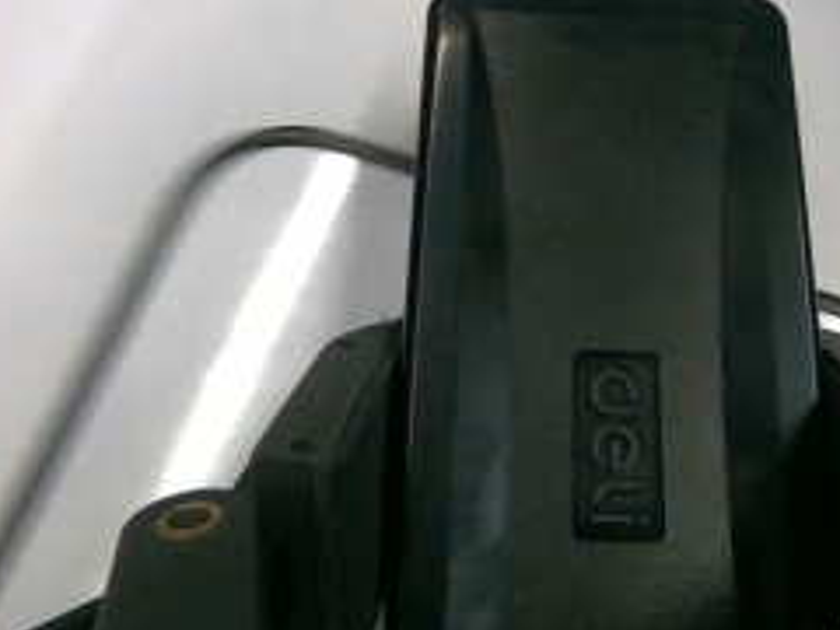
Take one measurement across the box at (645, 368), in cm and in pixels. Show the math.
Actual size: about 4.4 cm
Edge pixels: (406, 364), (812, 371)
Size in the image = sqrt((812 - 406)^2 + (371 - 364)^2) = 406 px
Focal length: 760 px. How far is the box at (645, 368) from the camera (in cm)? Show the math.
Distance = focal length * actual size / size in the image = 760 * 4.4 / 406 = 8.2 cm
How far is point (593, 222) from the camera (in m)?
0.086
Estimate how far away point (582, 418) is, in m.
0.079
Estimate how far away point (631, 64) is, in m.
0.091
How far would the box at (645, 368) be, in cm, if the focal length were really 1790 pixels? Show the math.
Distance = focal length * actual size / size in the image = 1790 * 4.4 / 406 = 19.4 cm
